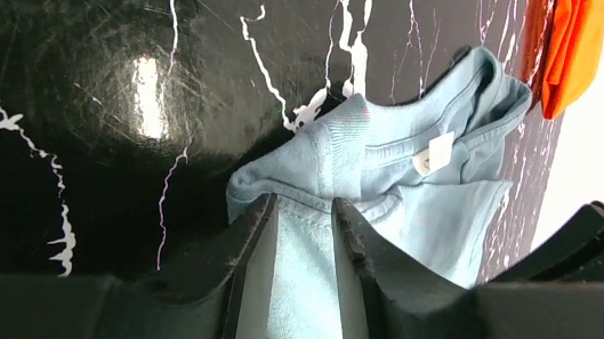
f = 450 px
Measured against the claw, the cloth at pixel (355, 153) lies right.
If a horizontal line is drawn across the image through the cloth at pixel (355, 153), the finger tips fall below it.
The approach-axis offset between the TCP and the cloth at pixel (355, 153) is 3 cm.
